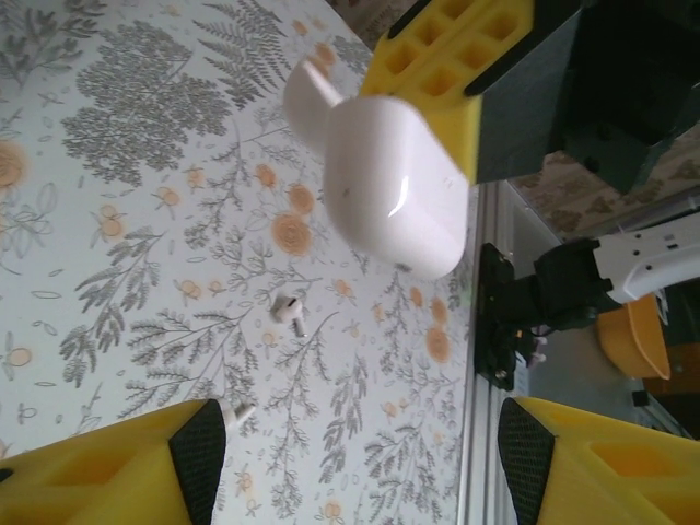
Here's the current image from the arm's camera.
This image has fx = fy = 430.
To get the white charging case located at (395,188) to the white earbud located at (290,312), which way does it have to go in the frame: down or up? down
Does the white charging case located at (395,188) have to move farther from or closer to the camera to get to the white earbud? farther
Considering the gripper fingers open to 7 cm, is the white charging case located at (395,188) narrow enough to fit between them? (Y/N) Y.
